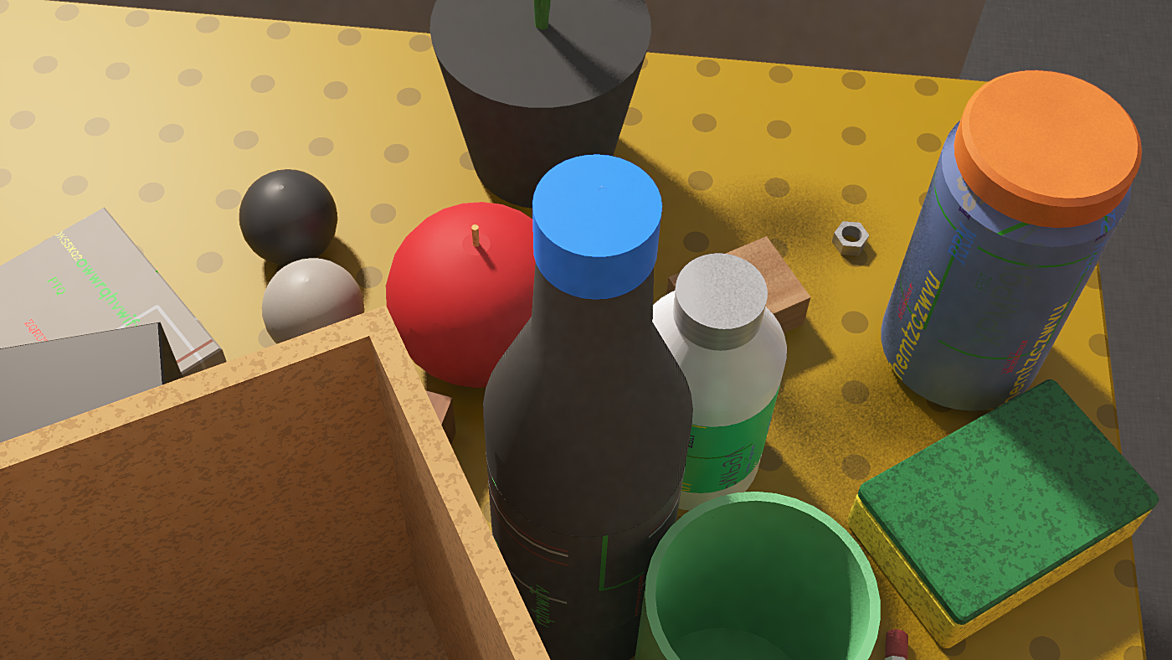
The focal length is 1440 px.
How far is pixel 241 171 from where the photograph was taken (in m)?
0.63

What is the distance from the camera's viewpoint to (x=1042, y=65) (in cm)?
167.3

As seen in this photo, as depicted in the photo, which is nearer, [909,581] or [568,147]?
[909,581]

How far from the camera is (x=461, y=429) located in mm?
564

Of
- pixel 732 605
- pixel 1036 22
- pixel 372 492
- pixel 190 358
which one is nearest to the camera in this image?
pixel 372 492

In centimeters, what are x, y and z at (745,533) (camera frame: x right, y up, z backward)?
(5.0, -6.4, -45.1)

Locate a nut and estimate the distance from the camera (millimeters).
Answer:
(851,231), 618 millimeters

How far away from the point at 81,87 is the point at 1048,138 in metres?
0.43

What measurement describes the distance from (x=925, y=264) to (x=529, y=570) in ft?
0.61

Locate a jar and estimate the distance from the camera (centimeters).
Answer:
(1008, 236), 47.8 centimeters

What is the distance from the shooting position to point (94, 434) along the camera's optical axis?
1.205ft

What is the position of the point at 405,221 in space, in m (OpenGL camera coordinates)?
(-0.077, 0.047, -0.619)

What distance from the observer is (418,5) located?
983mm

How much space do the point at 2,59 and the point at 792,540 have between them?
1.446 feet

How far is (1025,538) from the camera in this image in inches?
20.12

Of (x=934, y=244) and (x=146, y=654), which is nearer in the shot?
(x=146, y=654)

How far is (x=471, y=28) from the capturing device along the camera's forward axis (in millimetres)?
573

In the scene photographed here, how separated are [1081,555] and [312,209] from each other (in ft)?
1.05

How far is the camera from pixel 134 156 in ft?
2.09
